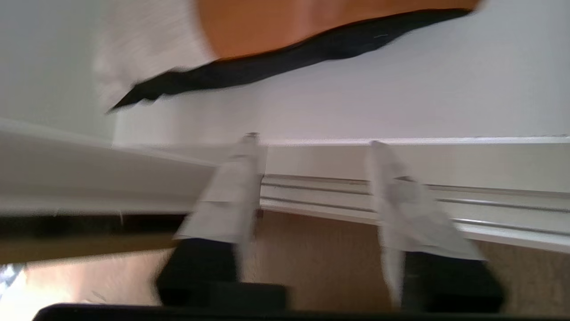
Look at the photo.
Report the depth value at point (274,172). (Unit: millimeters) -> Around 891 millimeters
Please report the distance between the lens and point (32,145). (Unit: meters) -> Around 0.405 meters
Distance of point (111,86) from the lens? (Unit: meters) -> Around 0.334 meters
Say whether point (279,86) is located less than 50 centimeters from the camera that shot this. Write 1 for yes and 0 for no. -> 1
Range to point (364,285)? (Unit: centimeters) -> Around 76.1 centimeters
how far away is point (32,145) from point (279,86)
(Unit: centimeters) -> Around 36.8 centimeters
